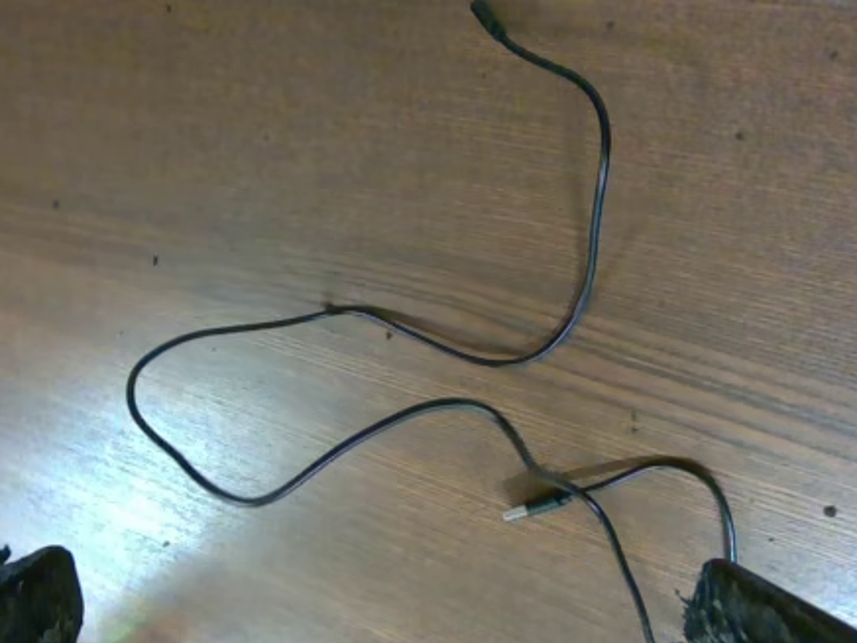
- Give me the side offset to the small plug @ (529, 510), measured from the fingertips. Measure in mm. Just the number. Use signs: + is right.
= +67
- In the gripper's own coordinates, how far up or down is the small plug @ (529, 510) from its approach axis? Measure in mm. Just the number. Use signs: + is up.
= -129
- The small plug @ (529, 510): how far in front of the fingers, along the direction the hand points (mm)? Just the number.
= 182
